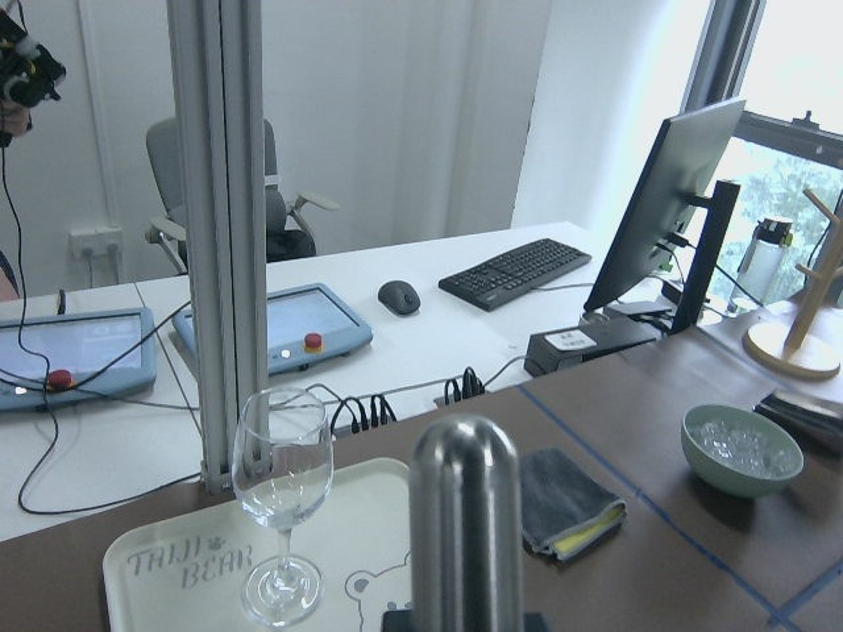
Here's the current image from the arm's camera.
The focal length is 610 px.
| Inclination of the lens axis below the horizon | 30° |
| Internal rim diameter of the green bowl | 12.6 cm |
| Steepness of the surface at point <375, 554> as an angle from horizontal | 1° |
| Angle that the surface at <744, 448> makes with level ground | 9° |
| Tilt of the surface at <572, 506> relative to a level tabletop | 2° |
